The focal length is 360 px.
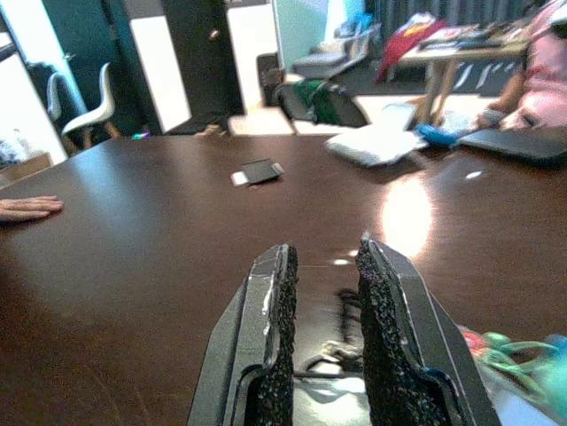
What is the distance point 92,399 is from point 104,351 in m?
0.05

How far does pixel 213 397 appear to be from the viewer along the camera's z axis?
0.06m

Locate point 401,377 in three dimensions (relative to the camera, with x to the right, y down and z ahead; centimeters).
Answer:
(2.2, 3.1, 6.7)

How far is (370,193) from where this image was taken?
0.51 m

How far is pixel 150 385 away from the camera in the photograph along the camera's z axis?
0.889 ft

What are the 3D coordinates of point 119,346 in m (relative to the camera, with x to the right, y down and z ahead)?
(-0.145, 0.117, 0.314)

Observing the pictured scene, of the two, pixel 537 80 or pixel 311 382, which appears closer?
pixel 311 382

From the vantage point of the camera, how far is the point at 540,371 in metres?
0.23

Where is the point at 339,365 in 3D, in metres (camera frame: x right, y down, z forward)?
(0.039, 0.111, 0.260)

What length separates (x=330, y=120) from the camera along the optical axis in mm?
1149

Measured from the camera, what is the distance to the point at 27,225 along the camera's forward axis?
583 mm

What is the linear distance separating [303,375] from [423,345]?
0.686ft

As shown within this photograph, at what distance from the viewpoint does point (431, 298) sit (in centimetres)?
7.8

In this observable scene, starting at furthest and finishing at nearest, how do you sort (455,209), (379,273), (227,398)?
(455,209) > (379,273) > (227,398)

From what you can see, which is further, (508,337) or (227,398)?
(508,337)

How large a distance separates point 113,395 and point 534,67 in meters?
1.25

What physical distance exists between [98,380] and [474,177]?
0.50 m

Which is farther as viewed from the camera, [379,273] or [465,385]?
[379,273]

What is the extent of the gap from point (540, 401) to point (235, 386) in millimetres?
237

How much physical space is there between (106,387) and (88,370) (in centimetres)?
3.1

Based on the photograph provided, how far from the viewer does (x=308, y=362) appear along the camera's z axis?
268 millimetres

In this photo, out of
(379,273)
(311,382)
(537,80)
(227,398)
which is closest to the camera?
(227,398)

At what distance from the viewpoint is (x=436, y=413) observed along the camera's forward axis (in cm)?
6.1
